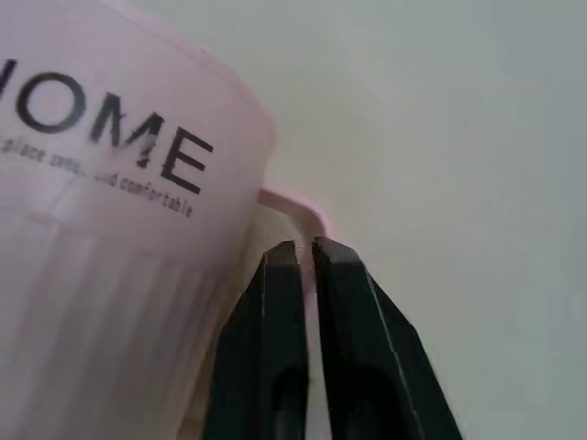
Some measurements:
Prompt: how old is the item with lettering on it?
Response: Can't tell its age from the photo.

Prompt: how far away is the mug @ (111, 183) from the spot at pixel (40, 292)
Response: approx 23 millimetres

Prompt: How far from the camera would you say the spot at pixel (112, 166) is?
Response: 67 millimetres.

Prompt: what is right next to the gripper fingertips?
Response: A thin, curved pink strip is right by the fingertips.

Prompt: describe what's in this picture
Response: A pale pink, cup-like item with ribbed sides and the word HOME in dark letters is at the left, with dark gripper fingers at the bottom and a plain pale surface behind.

